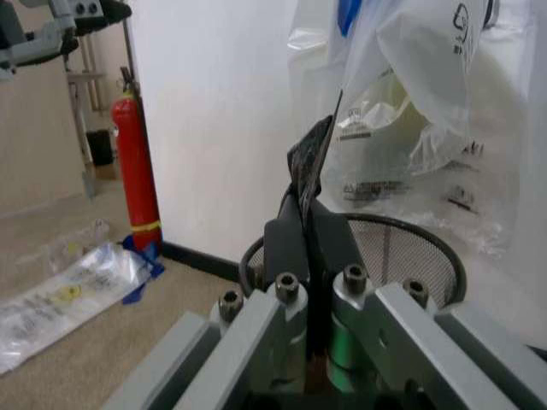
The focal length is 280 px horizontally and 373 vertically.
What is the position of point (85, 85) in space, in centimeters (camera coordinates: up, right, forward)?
(102.1, -209.1, 307.4)

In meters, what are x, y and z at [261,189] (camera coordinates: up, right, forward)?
(0.033, -0.024, 0.679)

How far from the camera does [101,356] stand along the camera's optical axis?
2.131 feet

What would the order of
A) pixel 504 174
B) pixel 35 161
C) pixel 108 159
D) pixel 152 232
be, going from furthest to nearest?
pixel 108 159, pixel 35 161, pixel 152 232, pixel 504 174

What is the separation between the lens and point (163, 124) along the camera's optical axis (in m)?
0.848

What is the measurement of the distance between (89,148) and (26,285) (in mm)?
2452

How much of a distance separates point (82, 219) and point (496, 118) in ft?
5.550

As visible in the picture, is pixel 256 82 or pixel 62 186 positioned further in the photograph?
pixel 62 186

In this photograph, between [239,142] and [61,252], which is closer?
[239,142]

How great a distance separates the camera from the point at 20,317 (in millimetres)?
760

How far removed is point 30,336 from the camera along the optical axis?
694mm

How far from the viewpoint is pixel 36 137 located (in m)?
1.643

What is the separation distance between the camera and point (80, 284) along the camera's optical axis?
0.886 meters

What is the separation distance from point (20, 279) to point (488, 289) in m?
1.322

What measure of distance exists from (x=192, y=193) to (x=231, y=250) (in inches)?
7.11

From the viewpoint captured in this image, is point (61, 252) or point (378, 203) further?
point (61, 252)

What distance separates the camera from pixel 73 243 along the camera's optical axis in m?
1.075

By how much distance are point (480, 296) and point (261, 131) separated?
49.5 cm

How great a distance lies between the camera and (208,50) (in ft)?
2.299

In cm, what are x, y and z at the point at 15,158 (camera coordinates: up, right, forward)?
(21.1, -146.6, 157.0)

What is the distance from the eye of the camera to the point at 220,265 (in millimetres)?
823

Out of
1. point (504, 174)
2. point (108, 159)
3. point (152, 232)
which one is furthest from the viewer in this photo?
point (108, 159)

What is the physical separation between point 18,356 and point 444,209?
3.071ft
